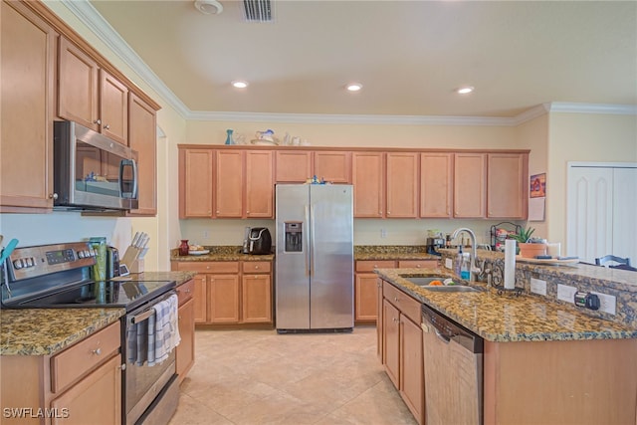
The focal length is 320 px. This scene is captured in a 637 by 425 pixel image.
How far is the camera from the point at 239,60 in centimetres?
285

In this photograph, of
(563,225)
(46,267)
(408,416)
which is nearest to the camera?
(46,267)

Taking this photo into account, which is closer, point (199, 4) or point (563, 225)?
point (199, 4)

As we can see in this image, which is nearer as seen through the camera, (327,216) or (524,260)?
(524,260)

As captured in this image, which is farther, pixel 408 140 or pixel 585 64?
pixel 408 140

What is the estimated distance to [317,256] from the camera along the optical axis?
3711 mm

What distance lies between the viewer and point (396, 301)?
7.57ft

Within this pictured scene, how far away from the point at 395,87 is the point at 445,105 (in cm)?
94

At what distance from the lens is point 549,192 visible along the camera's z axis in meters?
3.97

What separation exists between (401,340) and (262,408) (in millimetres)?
1104

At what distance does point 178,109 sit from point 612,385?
14.8 ft

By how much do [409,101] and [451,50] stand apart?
1.20m

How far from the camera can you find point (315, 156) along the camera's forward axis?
13.6ft

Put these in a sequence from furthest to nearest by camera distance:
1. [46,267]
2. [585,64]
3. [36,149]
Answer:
[585,64], [46,267], [36,149]

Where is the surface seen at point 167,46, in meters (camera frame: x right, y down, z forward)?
(-1.24, -1.36, 2.61)

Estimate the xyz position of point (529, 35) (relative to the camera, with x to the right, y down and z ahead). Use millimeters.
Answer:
(1617, -1361, 2443)

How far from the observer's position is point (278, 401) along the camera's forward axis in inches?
92.7

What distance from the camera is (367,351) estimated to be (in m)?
3.23

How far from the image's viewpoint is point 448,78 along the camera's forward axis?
3.20 meters

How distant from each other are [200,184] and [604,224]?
509cm

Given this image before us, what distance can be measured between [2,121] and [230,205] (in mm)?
2825

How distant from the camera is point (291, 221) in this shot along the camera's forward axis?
3701mm

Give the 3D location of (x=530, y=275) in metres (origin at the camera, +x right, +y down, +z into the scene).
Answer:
(1.25, 0.37, 1.88)
